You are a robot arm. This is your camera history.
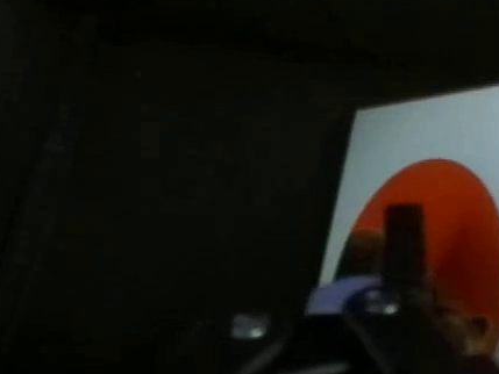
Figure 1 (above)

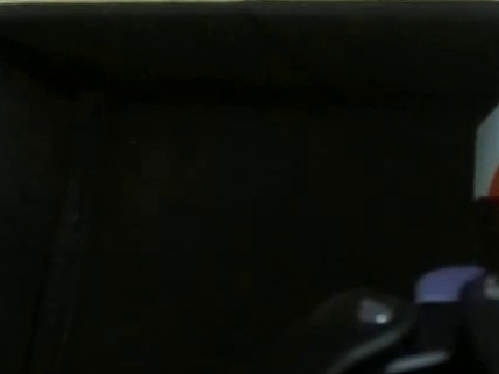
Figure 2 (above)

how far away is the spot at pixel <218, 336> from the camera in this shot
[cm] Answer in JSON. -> {"result_cm": 25.3}
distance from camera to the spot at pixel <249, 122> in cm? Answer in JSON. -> {"result_cm": 26.0}
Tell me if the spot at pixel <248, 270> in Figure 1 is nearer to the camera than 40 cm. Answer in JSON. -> {"result": true}
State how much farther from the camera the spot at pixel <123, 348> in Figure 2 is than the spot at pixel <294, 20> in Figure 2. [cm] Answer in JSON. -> {"result_cm": 4.8}
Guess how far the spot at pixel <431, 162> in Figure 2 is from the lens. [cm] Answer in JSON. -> {"result_cm": 23.6}
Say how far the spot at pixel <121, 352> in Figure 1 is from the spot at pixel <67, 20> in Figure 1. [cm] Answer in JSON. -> {"result_cm": 9.1}
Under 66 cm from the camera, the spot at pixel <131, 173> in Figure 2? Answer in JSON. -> {"result": true}
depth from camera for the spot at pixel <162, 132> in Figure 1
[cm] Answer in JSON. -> {"result_cm": 24.5}
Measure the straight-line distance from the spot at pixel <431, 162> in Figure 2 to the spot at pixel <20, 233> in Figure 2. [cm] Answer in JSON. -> {"result_cm": 11.7}
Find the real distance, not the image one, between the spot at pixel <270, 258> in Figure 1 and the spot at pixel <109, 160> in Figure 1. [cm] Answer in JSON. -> {"result_cm": 5.5}
